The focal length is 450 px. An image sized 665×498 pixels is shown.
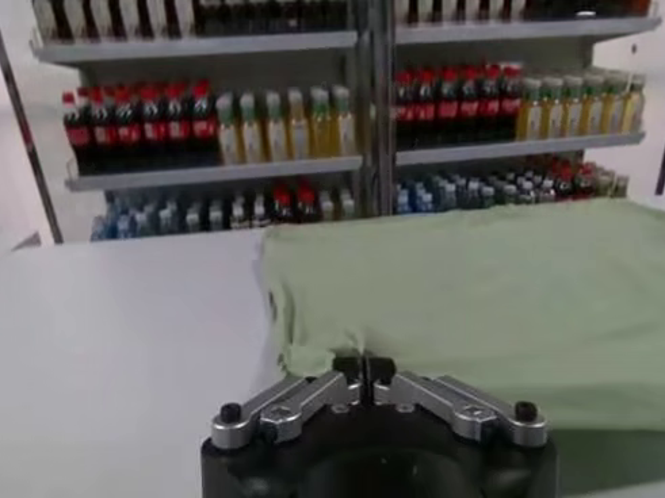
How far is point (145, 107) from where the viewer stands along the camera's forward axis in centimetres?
126.4

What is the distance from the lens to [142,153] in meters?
1.313

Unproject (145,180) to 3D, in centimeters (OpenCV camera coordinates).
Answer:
(-54.4, -19.8, 130.2)

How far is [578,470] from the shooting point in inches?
10.18

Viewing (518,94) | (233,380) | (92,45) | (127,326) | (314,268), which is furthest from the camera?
(518,94)

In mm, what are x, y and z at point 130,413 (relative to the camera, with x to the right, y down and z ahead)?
(-143, 117, 315)

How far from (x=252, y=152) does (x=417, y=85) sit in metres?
0.546

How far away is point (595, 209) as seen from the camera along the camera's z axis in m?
0.618

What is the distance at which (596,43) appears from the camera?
1.629 meters

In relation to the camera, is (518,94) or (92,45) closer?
(92,45)

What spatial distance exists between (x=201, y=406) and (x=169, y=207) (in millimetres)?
1223

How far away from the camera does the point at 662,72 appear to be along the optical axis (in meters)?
1.440

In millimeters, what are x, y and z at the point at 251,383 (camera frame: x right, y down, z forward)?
(-62, 103, 340)

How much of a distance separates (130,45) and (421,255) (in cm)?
107.0

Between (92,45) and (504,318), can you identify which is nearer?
(504,318)

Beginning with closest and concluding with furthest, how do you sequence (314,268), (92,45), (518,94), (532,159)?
(314,268)
(92,45)
(518,94)
(532,159)

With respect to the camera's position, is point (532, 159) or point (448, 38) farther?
point (532, 159)

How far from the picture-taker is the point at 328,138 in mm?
1378

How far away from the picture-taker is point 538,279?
1.516 feet

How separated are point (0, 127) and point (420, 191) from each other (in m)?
1.675

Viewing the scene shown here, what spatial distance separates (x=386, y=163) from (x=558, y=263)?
890 millimetres

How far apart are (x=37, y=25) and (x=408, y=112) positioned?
104.1 cm

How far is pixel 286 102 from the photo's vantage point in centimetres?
136.1
